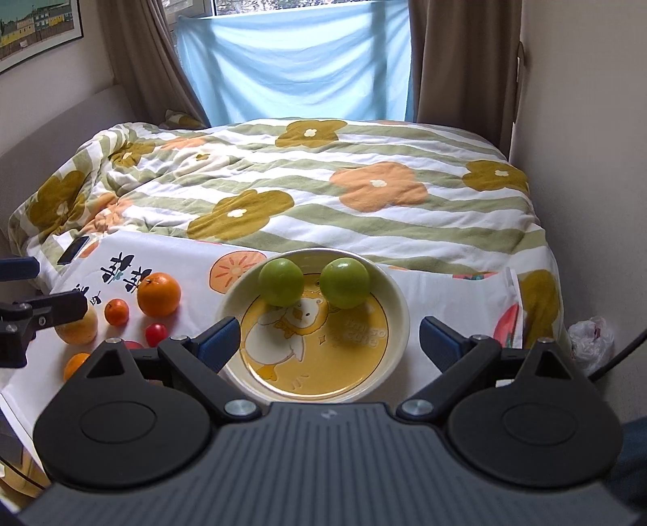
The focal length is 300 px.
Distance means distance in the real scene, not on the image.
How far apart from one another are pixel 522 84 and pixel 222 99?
1.590 metres

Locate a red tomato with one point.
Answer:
(156, 334)

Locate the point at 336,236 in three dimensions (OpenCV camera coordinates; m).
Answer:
(0.023, -0.029, 0.712)

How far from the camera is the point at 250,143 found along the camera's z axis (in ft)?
3.872

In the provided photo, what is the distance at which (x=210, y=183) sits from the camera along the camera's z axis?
986mm

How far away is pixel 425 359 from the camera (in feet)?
0.936

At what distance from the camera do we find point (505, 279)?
0.317 m

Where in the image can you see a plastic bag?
[593,340]

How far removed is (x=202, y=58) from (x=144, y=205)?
3.438 feet

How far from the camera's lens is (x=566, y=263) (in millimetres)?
734

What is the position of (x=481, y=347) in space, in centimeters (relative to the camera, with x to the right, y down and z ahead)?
(4.8, 3.1, 8.2)

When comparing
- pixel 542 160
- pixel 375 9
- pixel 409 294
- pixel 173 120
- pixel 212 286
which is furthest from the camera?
pixel 173 120

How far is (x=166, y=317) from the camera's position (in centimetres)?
34.4

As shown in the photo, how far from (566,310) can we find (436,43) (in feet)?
3.771

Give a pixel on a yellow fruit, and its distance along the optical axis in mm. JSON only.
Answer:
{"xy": [79, 328], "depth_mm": 282}

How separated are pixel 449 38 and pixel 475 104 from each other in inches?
13.59

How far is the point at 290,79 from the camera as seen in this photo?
1.424m

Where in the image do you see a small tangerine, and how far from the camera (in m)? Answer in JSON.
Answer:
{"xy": [116, 312], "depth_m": 0.324}

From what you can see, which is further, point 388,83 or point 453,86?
point 388,83

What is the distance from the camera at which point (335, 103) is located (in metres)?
1.480

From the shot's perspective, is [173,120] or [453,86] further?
[173,120]
